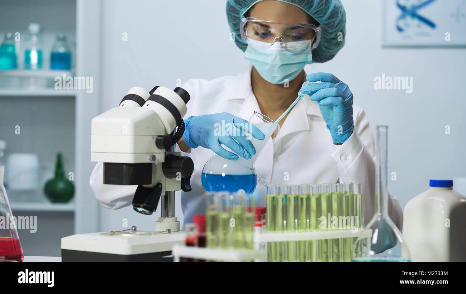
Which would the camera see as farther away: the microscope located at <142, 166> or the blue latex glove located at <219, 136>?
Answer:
That would be the blue latex glove.
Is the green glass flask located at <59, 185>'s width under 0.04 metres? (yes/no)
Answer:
no
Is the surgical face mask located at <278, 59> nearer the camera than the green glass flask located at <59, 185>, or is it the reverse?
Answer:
The surgical face mask is closer.
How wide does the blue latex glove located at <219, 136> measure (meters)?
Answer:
Just about 0.08 metres.
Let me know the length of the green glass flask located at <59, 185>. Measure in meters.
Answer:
About 0.15 metres, I think.
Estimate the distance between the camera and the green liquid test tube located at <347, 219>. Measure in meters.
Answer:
I'd estimate 1.05 metres.
